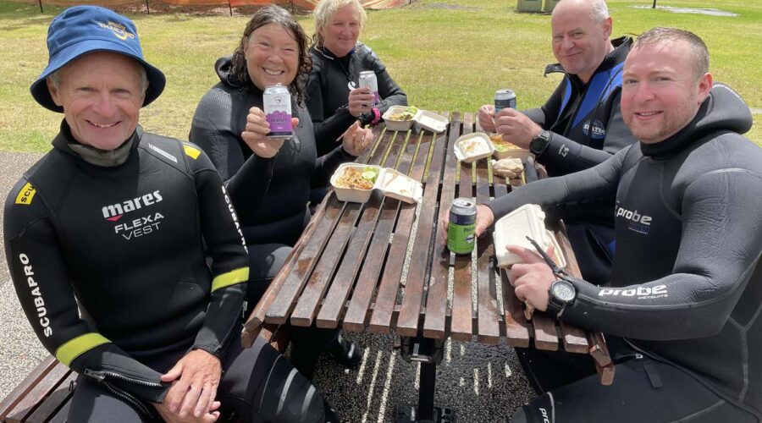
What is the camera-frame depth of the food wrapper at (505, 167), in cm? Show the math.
Opposite edges: (491, 167), (523, 167)
True size across the view: about 19.3 cm
Size in pixels = 523 - 491 = 32 px
Focal length: about 510 px
Depth = focal length * true size / size in pixels = 510 * 19.3 / 32 = 307.6 cm
